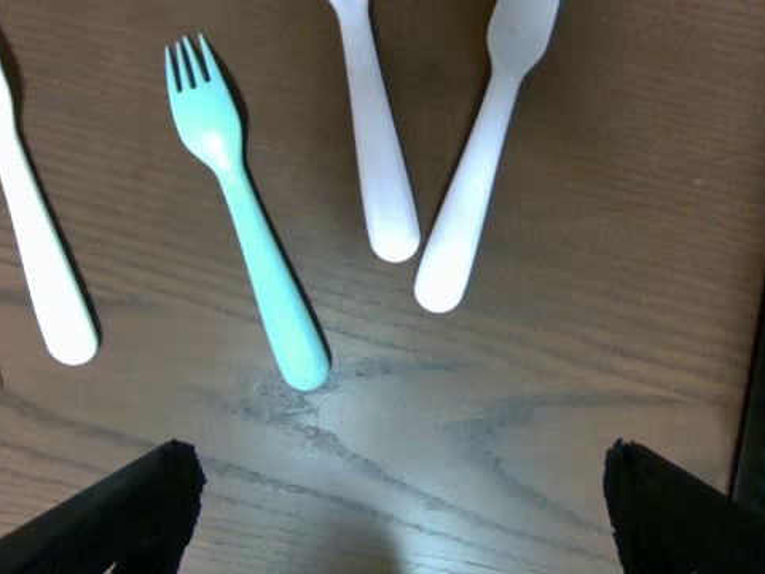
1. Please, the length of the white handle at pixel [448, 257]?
10.5 centimeters
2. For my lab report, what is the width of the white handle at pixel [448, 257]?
1.7 centimeters
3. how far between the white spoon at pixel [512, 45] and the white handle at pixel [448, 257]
9.1 centimeters
